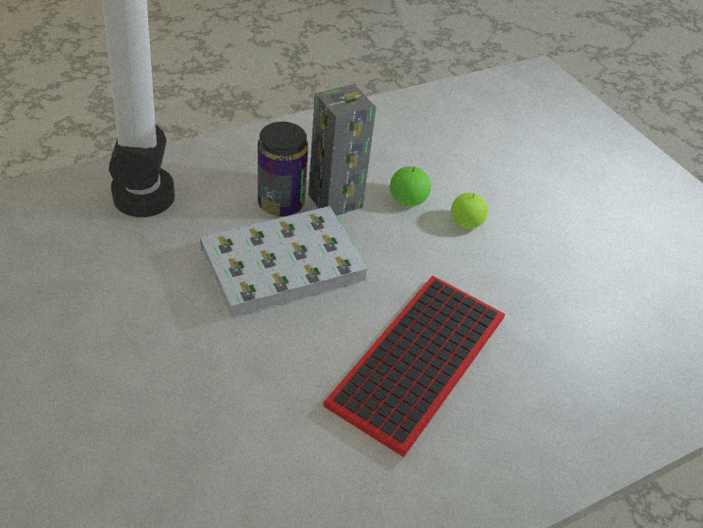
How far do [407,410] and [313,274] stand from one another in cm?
26.5

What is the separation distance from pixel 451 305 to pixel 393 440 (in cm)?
25.9

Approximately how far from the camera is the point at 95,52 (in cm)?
273.0

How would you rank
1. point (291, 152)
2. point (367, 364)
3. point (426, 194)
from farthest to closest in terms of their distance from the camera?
1. point (426, 194)
2. point (291, 152)
3. point (367, 364)

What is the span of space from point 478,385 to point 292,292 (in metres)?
0.307

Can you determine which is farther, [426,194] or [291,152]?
[426,194]

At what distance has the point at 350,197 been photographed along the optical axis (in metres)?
1.316

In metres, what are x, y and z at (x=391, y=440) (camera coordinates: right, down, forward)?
(0.052, 0.231, 1.017)

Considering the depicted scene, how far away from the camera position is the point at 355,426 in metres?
1.040

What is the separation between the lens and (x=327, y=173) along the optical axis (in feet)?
4.132

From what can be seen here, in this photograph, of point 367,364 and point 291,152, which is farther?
point 291,152

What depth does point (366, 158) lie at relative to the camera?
1.269 metres

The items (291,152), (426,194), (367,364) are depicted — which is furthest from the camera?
(426,194)

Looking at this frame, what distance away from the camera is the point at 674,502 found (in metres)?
1.702

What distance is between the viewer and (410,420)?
103.7 cm

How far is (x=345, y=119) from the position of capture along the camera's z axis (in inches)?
46.64

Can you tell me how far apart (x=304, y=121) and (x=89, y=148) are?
111.0cm

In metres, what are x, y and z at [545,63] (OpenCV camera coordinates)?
(0.437, -0.450, 1.742)

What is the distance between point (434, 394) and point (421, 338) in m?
0.098

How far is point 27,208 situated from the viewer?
1.276m

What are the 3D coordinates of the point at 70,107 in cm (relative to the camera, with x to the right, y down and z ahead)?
(-91.1, -50.7, 249.7)

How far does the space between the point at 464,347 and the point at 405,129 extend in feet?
1.802
